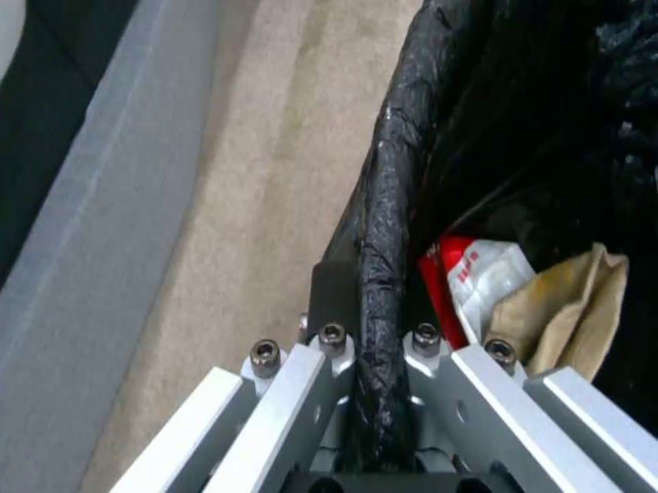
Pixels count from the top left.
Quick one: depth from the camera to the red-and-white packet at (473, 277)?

Approximately 0.258 m.

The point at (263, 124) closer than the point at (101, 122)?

No.

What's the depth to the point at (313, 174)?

Approximately 0.553 m.

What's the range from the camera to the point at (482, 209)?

Approximately 0.256 m.

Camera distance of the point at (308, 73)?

Approximately 0.640 m.

